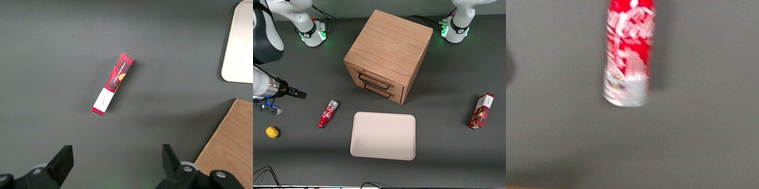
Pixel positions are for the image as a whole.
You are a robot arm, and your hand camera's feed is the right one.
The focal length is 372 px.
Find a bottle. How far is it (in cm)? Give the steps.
Position in the image: (628, 23)
Edges: (607, 21), (654, 23)
Apparent size = sqrt((654 - 607)^2 + (23 - 21)^2) = 47 px
Actual size: about 5.2 cm
Distance = focal length * actual size / apparent size = 372 * 5.2 / 47 = 41.2 cm
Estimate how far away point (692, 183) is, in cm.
53.3
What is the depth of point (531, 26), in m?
0.448
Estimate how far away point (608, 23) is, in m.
0.417
